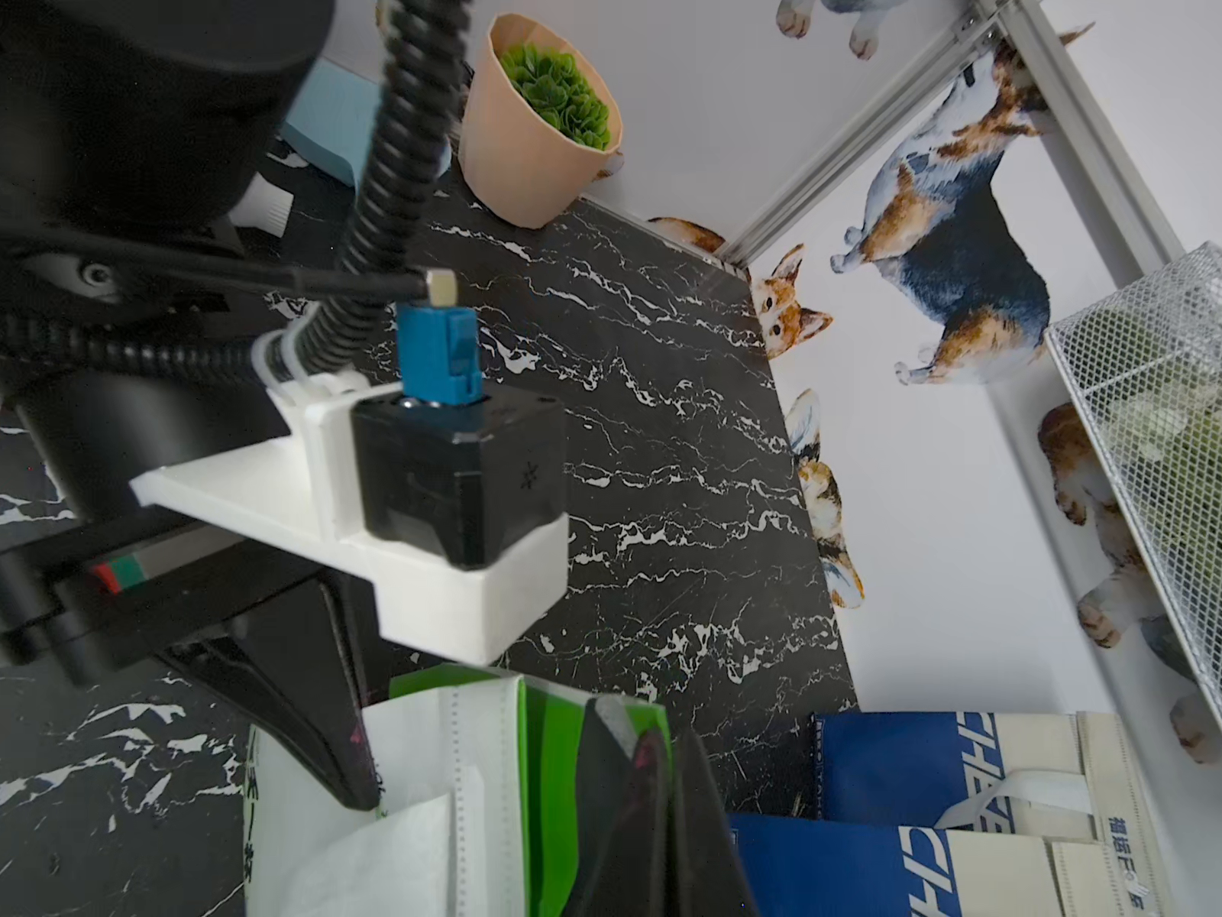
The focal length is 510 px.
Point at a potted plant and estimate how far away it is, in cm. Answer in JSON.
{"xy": [540, 122], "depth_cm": 42.8}
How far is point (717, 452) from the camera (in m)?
0.614
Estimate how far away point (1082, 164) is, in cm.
50.5
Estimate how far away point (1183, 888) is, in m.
0.437
